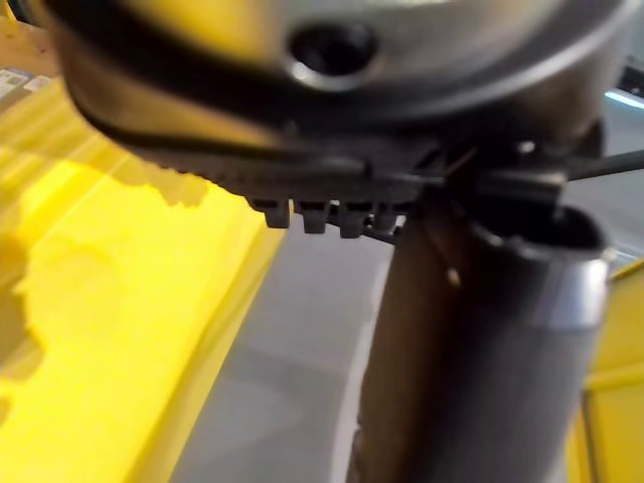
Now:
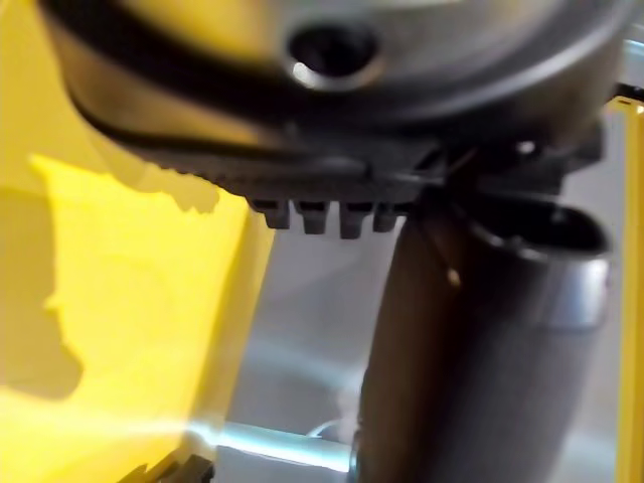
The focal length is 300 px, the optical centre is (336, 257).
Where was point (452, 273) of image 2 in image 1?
on the gripper
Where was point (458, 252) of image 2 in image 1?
on the gripper
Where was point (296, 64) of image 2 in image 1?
moved
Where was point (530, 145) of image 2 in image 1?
on the gripper
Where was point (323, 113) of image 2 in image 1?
on the gripper
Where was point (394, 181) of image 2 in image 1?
on the gripper
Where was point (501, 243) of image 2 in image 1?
on the gripper
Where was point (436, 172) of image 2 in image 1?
on the gripper
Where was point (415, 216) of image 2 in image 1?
on the gripper
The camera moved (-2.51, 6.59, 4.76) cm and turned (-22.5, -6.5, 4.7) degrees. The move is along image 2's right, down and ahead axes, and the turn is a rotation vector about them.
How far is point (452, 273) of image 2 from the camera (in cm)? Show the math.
Match in image 1: it moves with the camera, so can't triangulate
Estimated depth: about 4.9 cm
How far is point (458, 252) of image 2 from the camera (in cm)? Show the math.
Match in image 1: it moves with the camera, so can't triangulate
Estimated depth: about 4.9 cm
